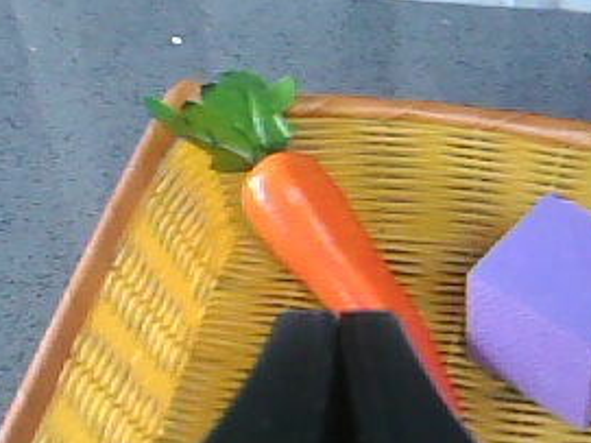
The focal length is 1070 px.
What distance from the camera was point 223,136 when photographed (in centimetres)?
49.7

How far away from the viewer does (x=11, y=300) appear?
535 mm

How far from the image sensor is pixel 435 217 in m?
0.522

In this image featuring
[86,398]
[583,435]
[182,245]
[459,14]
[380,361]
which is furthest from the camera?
[459,14]

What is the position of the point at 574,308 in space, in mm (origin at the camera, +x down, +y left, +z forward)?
(34, -110, 425)

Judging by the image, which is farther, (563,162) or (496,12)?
(496,12)

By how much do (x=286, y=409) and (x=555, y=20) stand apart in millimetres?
612

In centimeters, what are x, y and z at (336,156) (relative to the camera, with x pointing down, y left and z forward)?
(-3.2, -2.0, 51.7)

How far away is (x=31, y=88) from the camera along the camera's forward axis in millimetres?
637

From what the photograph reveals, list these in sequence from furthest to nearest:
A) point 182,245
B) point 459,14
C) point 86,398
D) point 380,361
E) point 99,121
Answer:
point 459,14 > point 99,121 > point 182,245 > point 86,398 > point 380,361

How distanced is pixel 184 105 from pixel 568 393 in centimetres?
21.3

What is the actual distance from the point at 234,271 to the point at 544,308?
0.159 m

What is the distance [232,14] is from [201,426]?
0.307m

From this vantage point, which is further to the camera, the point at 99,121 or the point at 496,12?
the point at 496,12

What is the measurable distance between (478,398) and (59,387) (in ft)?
0.583

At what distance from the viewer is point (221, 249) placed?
0.523 meters

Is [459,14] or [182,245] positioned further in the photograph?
[459,14]

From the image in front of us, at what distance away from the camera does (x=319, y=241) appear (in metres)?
0.472

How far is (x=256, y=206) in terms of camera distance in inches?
18.93

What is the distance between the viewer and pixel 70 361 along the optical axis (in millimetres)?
424

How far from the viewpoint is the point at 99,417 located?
1.420 feet

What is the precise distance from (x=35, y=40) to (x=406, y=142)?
0.901ft

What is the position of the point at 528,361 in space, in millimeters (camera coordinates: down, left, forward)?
(58, -97, 449)
